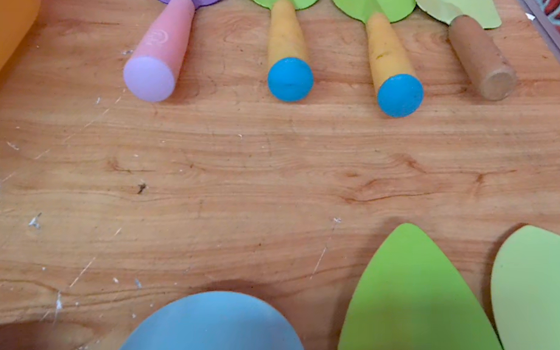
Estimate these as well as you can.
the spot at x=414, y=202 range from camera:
21.6 centimetres.
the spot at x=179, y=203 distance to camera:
21.2 centimetres.
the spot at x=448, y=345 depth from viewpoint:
16.5 centimetres.
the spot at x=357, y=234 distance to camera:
20.4 centimetres.
